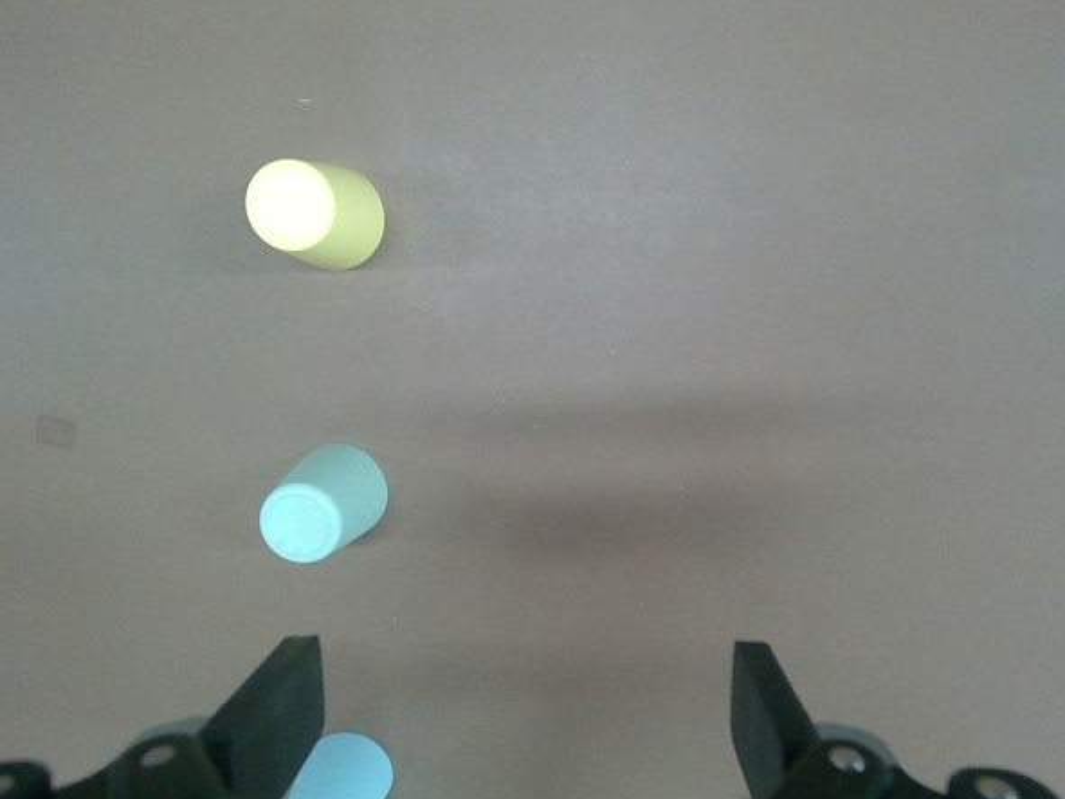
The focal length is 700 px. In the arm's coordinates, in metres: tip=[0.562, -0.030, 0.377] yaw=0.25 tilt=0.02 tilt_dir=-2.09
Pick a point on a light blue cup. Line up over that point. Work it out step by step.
Light blue cup: pixel (330, 500)
Where the gripper would land: (567, 418)
Gap right in the picture ≈ -0.157 m
Gap up in the picture ≈ -0.041 m
Picture right, in the arm's axes = (cos(yaw), sin(yaw)) = (cos(0.25), sin(0.25)) = (0.969, 0.247)
Picture up, in the arm's axes = (-sin(yaw), cos(yaw)) = (-0.247, 0.969)
Move = gap right × picture right + gap up × picture up = -0.157 × (0.969, 0.247) + (-0.041) × (-0.247, 0.969) = (-0.142, -0.079) m
New position = tip + move = (0.562, -0.030) + (-0.142, -0.079) = (0.420, -0.109) m
Distance to move = √((-0.142)² + (-0.079)²) = 0.162 m
Lined up to begin with (within 0.02 m)? 0.162 ≥ 0.02, so no
